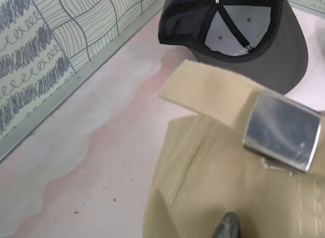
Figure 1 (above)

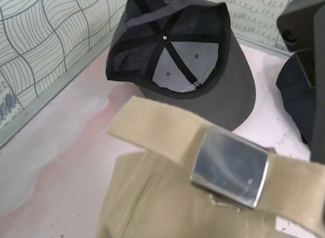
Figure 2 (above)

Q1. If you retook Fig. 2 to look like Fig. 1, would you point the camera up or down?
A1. down

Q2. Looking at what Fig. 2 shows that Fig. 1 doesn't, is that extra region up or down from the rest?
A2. up

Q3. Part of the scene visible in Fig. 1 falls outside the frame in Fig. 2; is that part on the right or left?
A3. left

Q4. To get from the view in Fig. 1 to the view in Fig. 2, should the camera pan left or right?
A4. right

